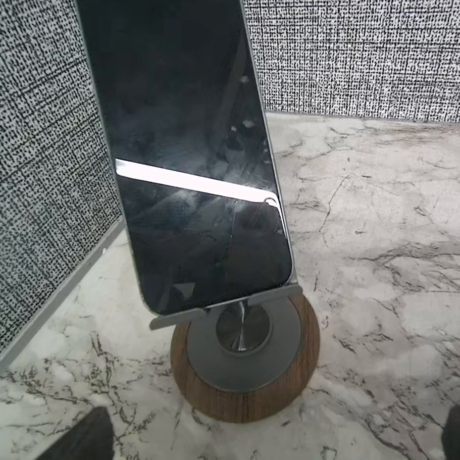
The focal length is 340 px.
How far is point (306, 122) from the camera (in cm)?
41.2
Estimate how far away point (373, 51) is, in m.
0.407
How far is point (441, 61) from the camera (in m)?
0.392
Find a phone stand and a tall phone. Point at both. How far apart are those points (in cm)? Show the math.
Phone stand: at (246, 345), depth ≈ 20.4 cm
Tall phone: at (161, 17), depth ≈ 14.8 cm
Offset across the image ≈ 15.5 cm
Depth offset = 20.4 − 14.8 = 5.6 cm
Straight-line distance = √(offset across the image² + depth offset²) = √(15.5² + 5.6²) = 16.5 cm
